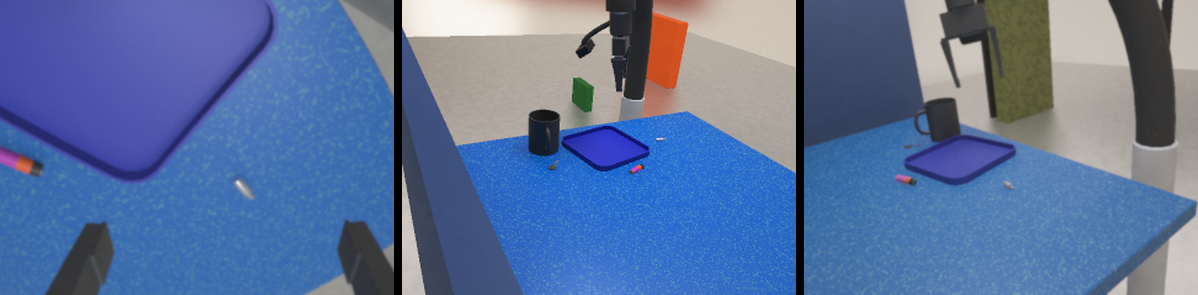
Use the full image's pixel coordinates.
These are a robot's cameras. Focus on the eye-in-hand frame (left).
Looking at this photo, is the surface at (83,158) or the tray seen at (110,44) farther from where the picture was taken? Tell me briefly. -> The surface at (83,158) is deeper.
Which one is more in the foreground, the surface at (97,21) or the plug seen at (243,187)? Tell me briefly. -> The surface at (97,21) sits closer.
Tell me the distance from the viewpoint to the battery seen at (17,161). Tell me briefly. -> 0.302m or so.
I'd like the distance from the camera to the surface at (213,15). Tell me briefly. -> Maybe 0.249m.
